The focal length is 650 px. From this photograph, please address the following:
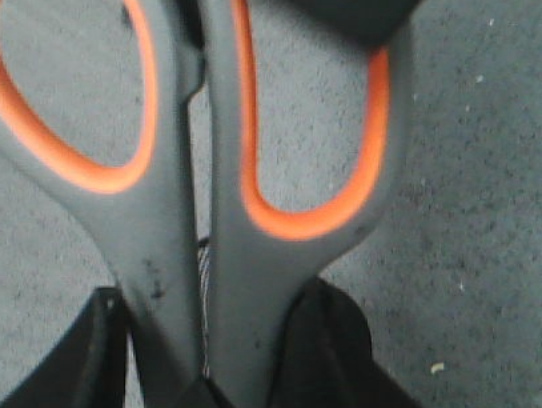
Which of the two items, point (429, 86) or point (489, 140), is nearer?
point (489, 140)

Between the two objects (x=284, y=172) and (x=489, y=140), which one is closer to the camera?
(x=489, y=140)

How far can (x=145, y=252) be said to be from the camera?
105mm

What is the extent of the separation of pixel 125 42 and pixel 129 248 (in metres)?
0.564

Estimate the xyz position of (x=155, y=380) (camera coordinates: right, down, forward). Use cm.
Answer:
(-2.0, 3.0, 11.3)

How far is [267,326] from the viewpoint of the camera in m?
0.110

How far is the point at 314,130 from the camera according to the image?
0.466 meters

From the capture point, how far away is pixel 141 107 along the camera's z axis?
58.1 centimetres

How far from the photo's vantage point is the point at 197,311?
0.110 meters

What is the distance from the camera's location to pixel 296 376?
104mm

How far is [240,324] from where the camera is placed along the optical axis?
109 mm

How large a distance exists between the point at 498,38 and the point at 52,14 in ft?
1.701

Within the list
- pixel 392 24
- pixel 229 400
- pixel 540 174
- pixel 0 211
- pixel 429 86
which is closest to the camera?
pixel 392 24

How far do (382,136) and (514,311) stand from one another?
0.281 meters

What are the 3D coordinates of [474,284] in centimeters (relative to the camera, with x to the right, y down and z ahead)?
(10.8, 4.2, 37.1)

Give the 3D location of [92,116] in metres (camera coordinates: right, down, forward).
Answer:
(-0.172, -0.084, 0.616)

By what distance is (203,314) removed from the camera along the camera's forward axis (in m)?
0.113

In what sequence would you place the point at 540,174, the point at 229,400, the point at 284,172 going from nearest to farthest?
1. the point at 229,400
2. the point at 540,174
3. the point at 284,172

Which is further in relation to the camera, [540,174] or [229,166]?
[540,174]

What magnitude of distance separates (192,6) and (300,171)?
1.191 feet

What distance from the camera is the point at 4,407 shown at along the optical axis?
7.6 centimetres

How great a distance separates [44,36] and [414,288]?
1.747 ft

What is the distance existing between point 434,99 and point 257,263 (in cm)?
34.3
